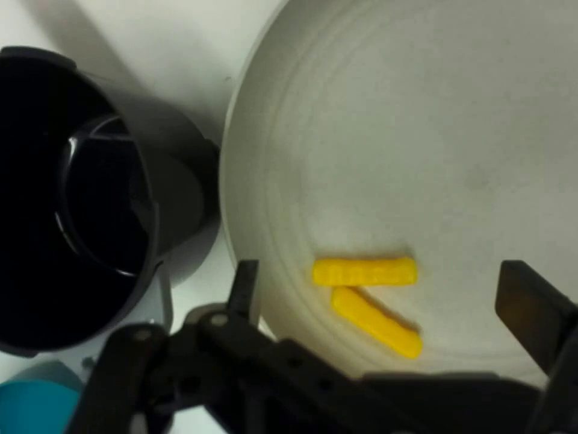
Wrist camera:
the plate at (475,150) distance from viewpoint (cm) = 21.2
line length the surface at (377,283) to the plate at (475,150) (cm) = 8.0
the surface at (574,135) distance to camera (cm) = 20.4
